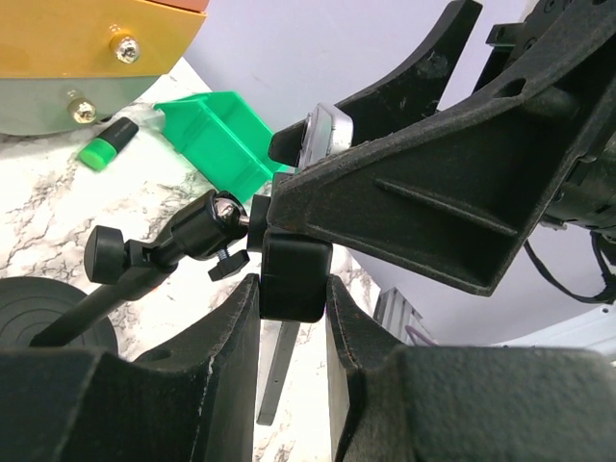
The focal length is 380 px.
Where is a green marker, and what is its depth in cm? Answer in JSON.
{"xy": [106, 146], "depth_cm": 40.1}
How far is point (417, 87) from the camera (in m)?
0.188
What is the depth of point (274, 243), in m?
0.128
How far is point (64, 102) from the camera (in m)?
0.330
